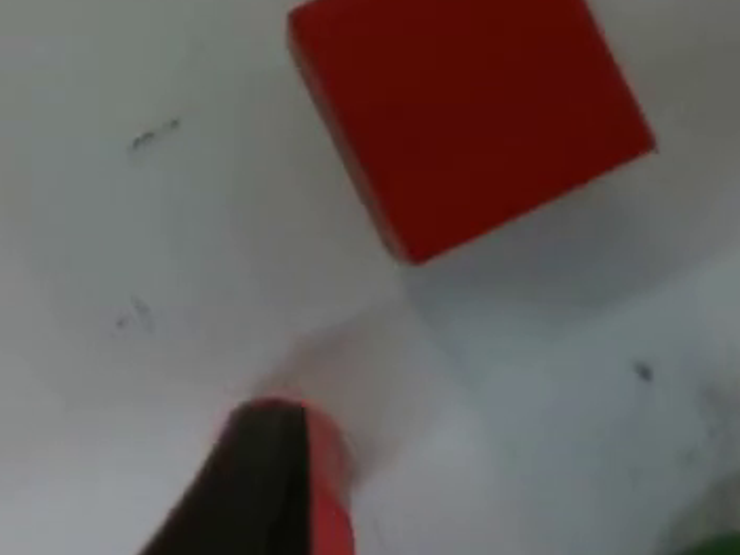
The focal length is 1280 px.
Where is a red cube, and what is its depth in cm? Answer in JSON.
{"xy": [475, 98], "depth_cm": 22.1}
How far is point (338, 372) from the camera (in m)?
0.266
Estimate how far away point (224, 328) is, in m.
0.265
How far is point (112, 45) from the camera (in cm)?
26.7
